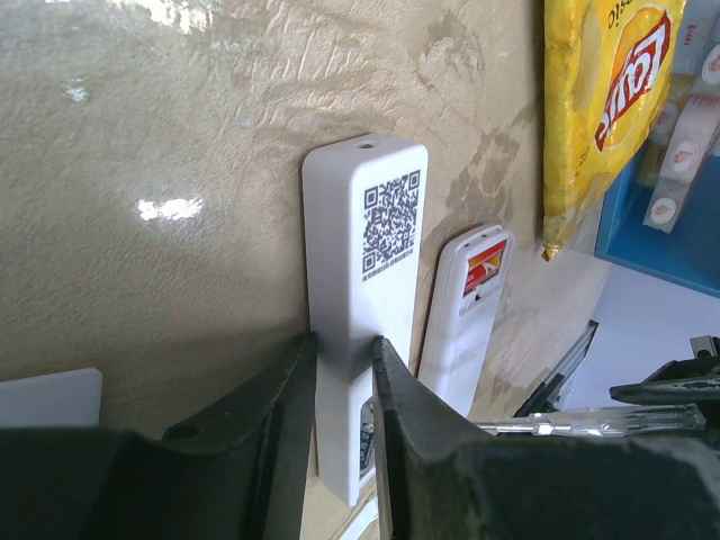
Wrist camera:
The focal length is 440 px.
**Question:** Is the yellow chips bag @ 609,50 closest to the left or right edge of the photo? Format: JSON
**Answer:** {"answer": "right"}

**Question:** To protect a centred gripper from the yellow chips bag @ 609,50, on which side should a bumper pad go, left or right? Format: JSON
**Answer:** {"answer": "right"}

